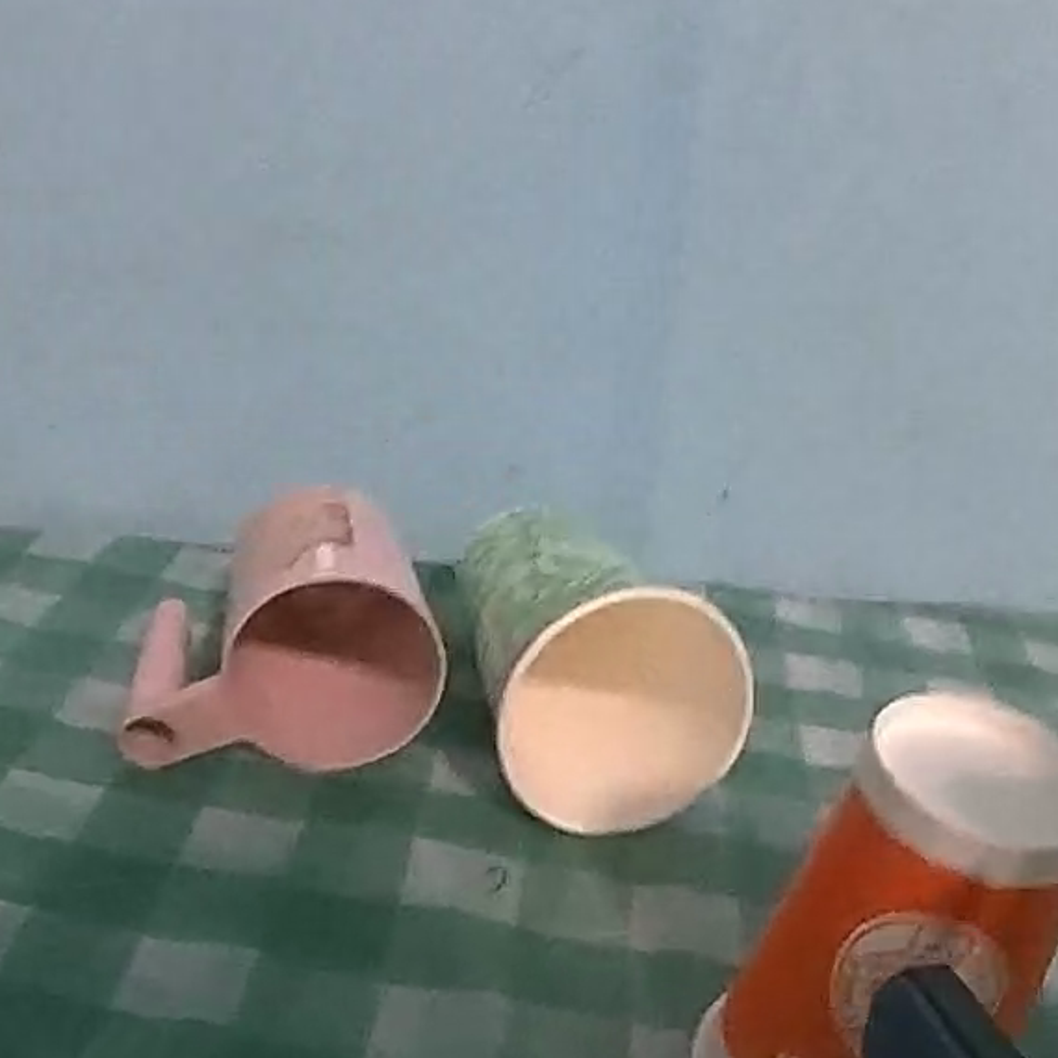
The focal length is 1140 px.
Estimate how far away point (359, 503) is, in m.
0.43
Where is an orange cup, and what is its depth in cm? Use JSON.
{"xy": [951, 854], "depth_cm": 20.9}
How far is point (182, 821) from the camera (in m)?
0.36
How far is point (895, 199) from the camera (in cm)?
44.8
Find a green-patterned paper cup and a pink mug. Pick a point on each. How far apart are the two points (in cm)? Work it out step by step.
Green-patterned paper cup: at (611, 678), depth ≈ 39.2 cm
Pink mug: at (333, 661), depth ≈ 41.1 cm
Difference in the image plane ≈ 9.7 cm
Depth difference = 41.1 − 39.2 = 1.9 cm
Total distance = √(difference in the image plane² + depth difference²) = √(9.7² + 1.9²) = 9.9 cm
